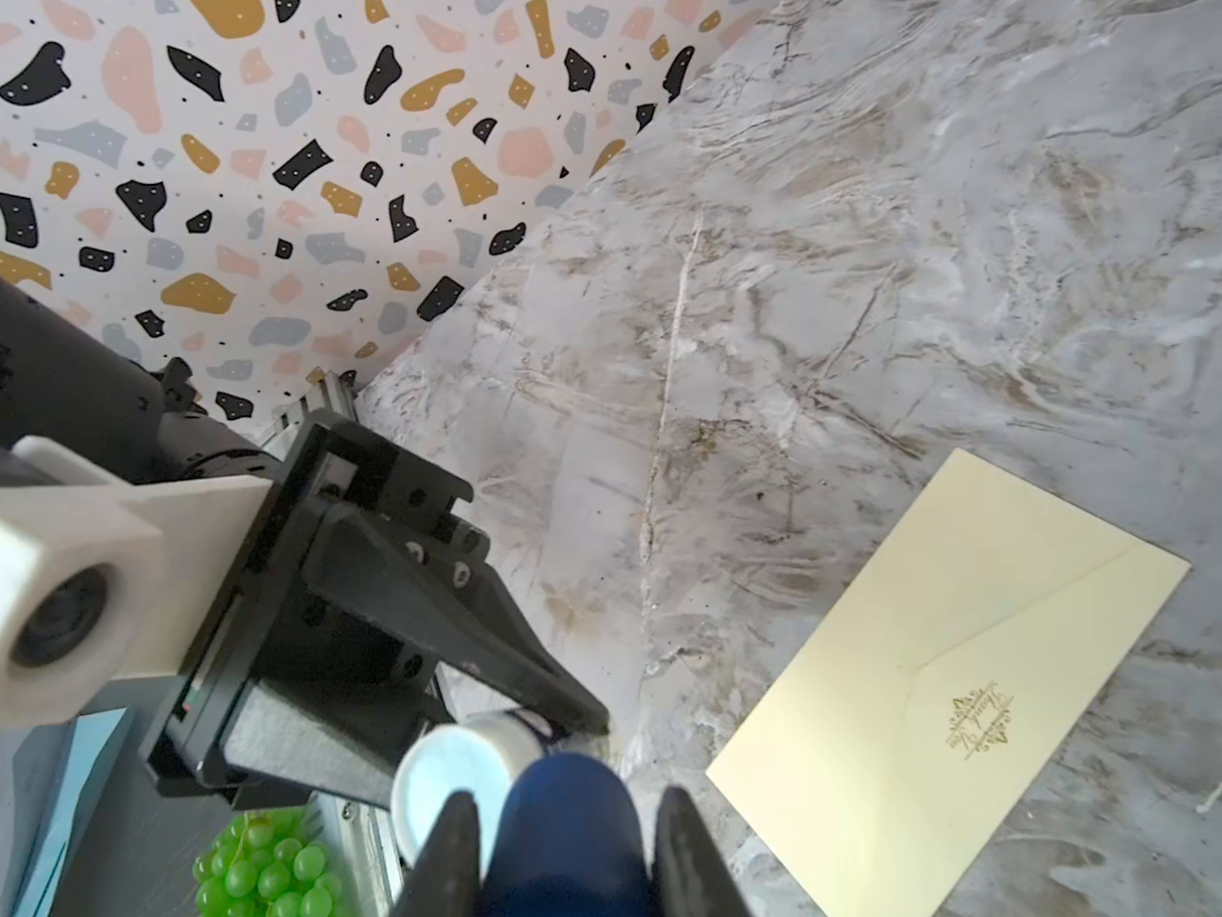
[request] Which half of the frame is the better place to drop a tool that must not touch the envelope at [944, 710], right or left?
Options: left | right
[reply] left
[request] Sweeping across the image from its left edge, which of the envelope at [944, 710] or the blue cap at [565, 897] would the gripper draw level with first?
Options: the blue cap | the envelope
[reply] the blue cap
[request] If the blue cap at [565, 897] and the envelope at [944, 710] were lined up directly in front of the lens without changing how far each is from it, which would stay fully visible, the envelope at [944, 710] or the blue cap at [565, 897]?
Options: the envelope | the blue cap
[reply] the blue cap
